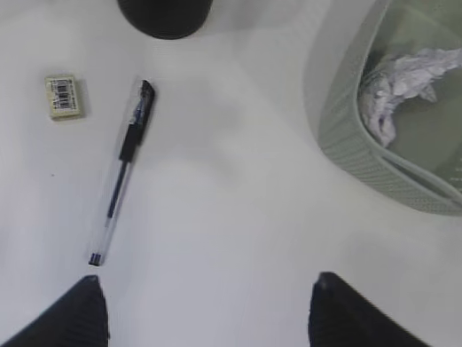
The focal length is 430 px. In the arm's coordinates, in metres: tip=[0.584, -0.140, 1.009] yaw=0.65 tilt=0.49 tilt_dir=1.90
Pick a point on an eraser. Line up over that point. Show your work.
Eraser: at (63, 96)
Spot straight below the gripper: (155, 237)
Offset right in the picture ≈ -0.068 m
Offset up in the picture ≈ 0.108 m
Picture right, in the arm's axes = (cos(yaw), sin(yaw)) = (cos(0.65), sin(0.65)) = (0.796, 0.605)
Picture up, in the arm's axes = (-sin(yaw), cos(yaw)) = (-0.605, 0.796)
Move = offset right × picture right + offset up × picture up = -0.068 × (0.796, 0.605) + 0.108 × (-0.605, 0.796) = (-0.119, 0.045) m
Goal = tip + move = (0.584, -0.140) + (-0.119, 0.045) = (0.465, -0.095) m
Distance to move = √((-0.119)² + 0.045²) = 0.127 m
Already lined up (within 0.02 m)? 0.127 ≥ 0.02, so no
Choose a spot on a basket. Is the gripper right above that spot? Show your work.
Basket: at (342, 115)
Spot straight below the gripper: (155, 237)
Offset right in the picture ≈ 0.125 m
Offset up in the picture ≈ 0.086 m
Picture right, in the arm's axes = (cos(yaw), sin(yaw)) = (cos(0.65), sin(0.65)) = (0.796, 0.605)
Picture up, in the arm's axes = (-sin(yaw), cos(yaw)) = (-0.605, 0.796)
Move = offset right × picture right + offset up × picture up = 0.125 × (0.796, 0.605) + 0.086 × (-0.605, 0.796) = (0.047, 0.144) m
Goal = tip + move = (0.584, -0.140) + (0.047, 0.144) = (0.631, 0.004) m
Distance to move = √(0.047² + 0.144²) = 0.151 m
Lined up (within 0.02 m)? 0.151 ≥ 0.02, so no
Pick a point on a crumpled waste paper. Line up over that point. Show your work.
Crumpled waste paper: at (404, 83)
Spot straight below the gripper: (155, 237)
Offset right in the picture ≈ 0.179 m
Offset up in the picture ≈ 0.113 m
Picture right, in the arm's axes = (cos(yaw), sin(yaw)) = (cos(0.65), sin(0.65)) = (0.796, 0.605)
Picture up, in the arm's axes = (-sin(yaw), cos(yaw)) = (-0.605, 0.796)
Move = offset right × picture right + offset up × picture up = 0.179 × (0.796, 0.605) + 0.113 × (-0.605, 0.796) = (0.074, 0.198) m
Goal = tip + move = (0.584, -0.140) + (0.074, 0.198) = (0.658, 0.058) m
Distance to move = √(0.074² + 0.198²) = 0.211 m
Already lined up (within 0.02 m)? 0.211 ≥ 0.02, so no
